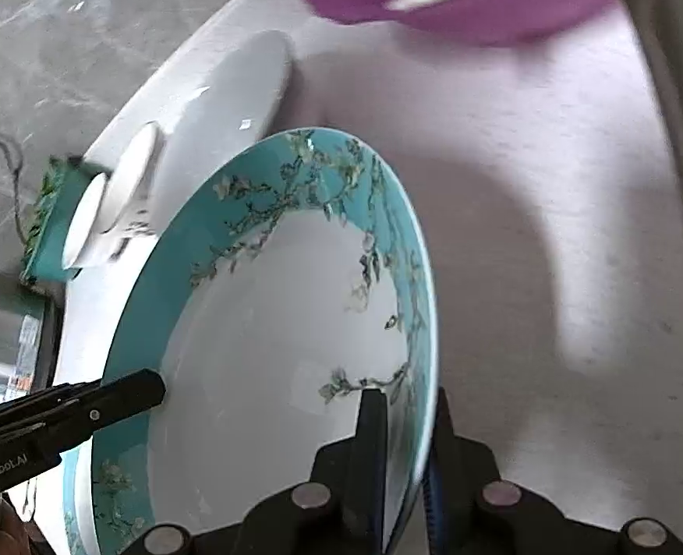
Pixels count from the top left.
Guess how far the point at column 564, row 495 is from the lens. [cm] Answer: around 11.3 centimetres
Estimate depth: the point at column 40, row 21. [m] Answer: around 0.378 metres
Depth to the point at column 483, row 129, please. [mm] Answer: around 176 millimetres
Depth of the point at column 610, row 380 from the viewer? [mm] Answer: around 115 millimetres
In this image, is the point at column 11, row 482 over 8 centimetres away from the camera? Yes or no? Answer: yes
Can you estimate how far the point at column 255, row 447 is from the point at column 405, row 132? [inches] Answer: around 5.8 inches
